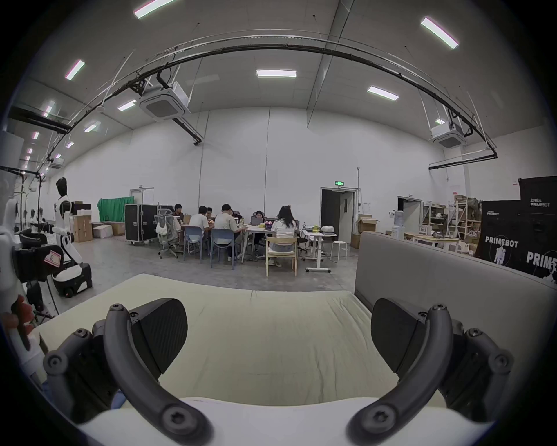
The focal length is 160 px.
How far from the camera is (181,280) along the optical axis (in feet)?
7.50

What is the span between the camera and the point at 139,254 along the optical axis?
324.5 centimetres

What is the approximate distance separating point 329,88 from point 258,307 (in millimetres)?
6356

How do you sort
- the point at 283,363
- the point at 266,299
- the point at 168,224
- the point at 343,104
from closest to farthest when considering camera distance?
the point at 283,363 → the point at 266,299 → the point at 168,224 → the point at 343,104

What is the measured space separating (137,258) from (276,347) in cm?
396.9

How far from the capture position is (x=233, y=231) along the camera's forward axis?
3.12 m

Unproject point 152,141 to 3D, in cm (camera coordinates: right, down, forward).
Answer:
(-582.8, -377.0, 556.7)

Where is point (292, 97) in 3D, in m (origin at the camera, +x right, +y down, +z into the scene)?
(0.536, -4.713, 5.000)

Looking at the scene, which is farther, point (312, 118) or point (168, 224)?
point (312, 118)

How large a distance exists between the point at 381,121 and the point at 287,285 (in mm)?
7888

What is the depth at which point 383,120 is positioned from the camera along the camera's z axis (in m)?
5.50

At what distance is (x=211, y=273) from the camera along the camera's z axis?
2777mm

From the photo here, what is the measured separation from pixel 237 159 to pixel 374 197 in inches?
222.32

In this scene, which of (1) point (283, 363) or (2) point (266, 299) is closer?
(1) point (283, 363)

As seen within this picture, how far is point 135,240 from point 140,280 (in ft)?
13.67

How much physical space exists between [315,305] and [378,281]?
450 millimetres

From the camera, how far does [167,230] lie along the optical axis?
3087 mm

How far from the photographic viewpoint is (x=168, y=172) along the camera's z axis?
5720mm

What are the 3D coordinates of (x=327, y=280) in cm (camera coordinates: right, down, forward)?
(86.9, 99.4, 271.7)

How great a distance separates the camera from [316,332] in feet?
2.45

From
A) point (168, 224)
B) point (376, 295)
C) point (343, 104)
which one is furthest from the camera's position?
point (343, 104)

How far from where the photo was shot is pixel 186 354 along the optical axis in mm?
503

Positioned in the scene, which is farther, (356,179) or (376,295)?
(356,179)
